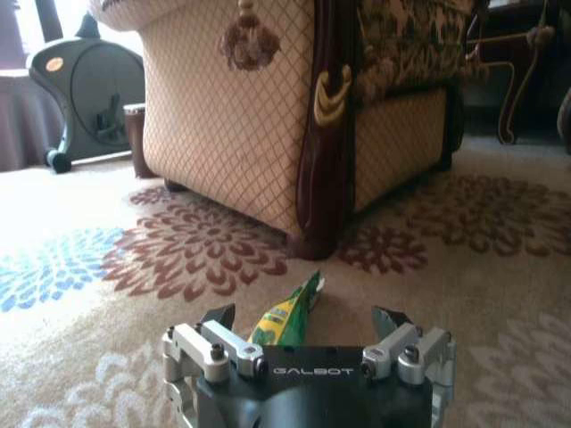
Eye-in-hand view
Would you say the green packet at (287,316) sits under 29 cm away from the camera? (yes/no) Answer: no
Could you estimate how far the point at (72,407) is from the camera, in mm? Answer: 377
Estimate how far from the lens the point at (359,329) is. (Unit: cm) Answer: 45.7
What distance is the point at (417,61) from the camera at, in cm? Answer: 73.7
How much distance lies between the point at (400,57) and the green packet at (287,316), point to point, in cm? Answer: 53.4
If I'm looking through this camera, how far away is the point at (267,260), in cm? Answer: 64.7
